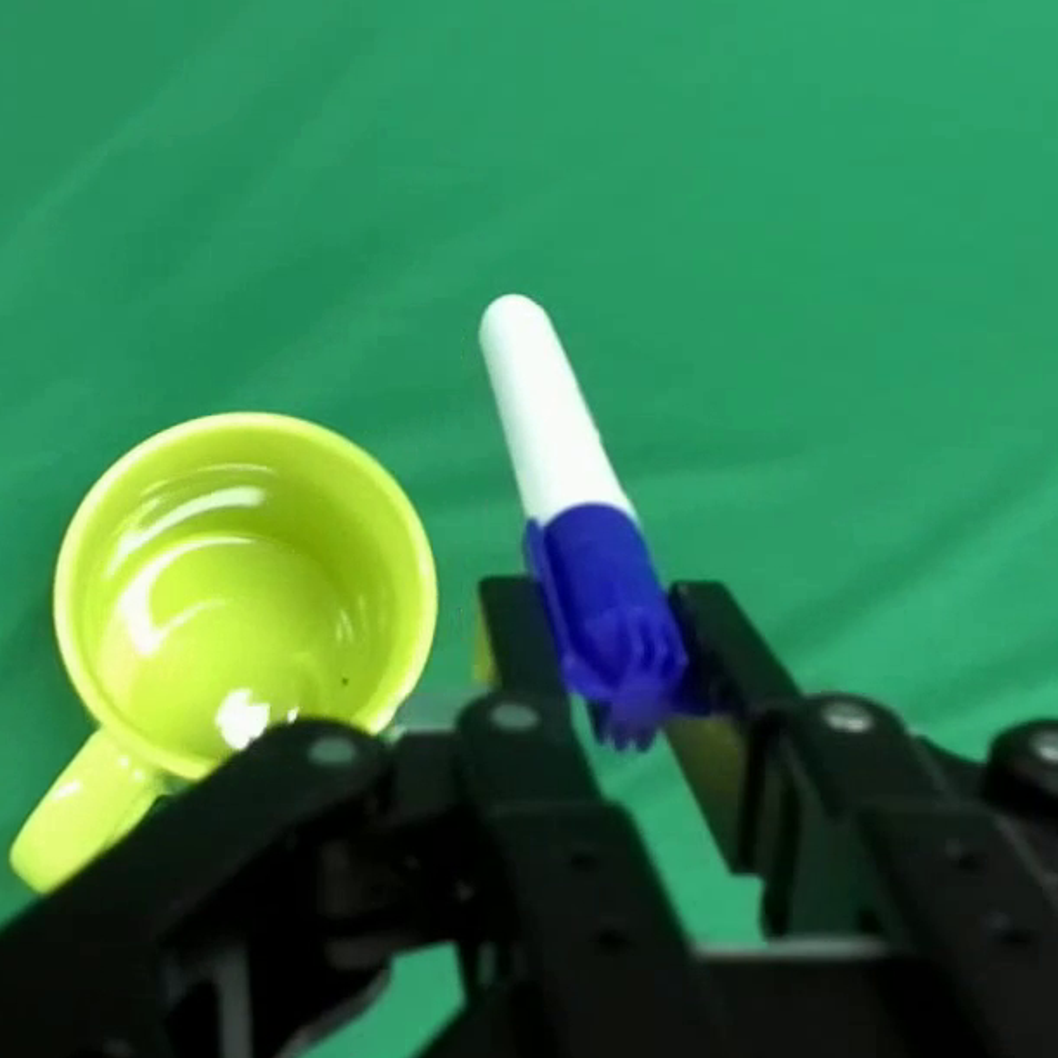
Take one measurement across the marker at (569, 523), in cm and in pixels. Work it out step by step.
Physical span ≈ 1.6 cm
Endpoints: (525, 538), (628, 504)
Span in pixels = √((628 − 525)² + (538 − 504)²) = 108 px
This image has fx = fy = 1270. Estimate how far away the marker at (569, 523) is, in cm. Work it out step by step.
Distance = focal length × physical span / span in pixels = 1270 × 1.6 / 108 = 18.8 cm
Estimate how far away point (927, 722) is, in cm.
40.6
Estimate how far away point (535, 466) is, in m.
0.196
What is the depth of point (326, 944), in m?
0.121
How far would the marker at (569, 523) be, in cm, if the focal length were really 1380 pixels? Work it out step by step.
Distance = focal length × physical span / span in pixels = 1380 × 1.6 / 108 = 20.4 cm
